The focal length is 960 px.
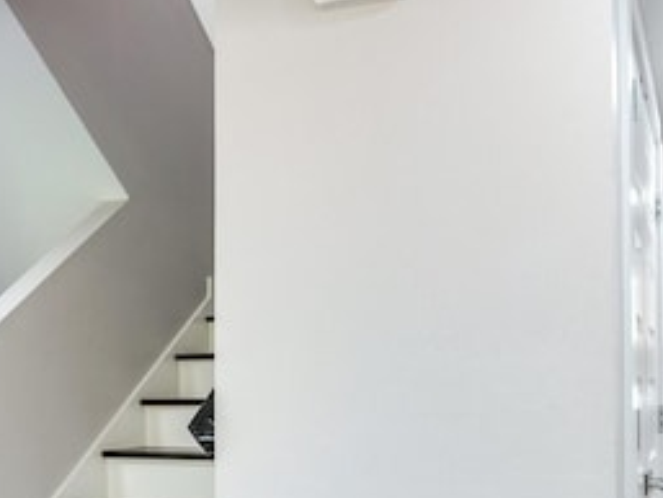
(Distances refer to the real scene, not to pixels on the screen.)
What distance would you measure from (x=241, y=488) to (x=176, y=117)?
7.18ft

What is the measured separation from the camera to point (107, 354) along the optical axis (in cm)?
329

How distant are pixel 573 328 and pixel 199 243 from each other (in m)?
2.42

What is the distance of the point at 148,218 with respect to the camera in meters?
3.60

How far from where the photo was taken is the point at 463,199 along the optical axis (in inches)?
73.0

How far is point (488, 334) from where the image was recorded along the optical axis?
1.79 metres

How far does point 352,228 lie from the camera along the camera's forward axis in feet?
6.37

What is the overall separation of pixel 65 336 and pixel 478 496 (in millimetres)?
1756

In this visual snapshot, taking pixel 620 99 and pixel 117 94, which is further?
pixel 117 94

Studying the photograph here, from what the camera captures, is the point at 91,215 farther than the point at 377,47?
Yes

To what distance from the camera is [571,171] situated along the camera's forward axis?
178 centimetres

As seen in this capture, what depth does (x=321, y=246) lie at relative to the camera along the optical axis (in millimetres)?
1963

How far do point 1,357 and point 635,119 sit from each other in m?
1.87

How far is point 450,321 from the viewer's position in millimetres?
1828

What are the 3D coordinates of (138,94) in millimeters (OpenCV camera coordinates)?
(-698, -545, 3617)

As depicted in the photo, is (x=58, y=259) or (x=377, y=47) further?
(x=58, y=259)

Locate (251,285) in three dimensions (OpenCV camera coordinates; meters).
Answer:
(-0.17, 0.08, 2.02)

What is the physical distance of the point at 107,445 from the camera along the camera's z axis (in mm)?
3236

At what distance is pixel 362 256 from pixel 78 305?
5.06 feet

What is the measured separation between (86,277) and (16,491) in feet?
2.48

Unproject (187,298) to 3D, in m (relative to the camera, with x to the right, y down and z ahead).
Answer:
(-0.57, 0.20, 3.82)
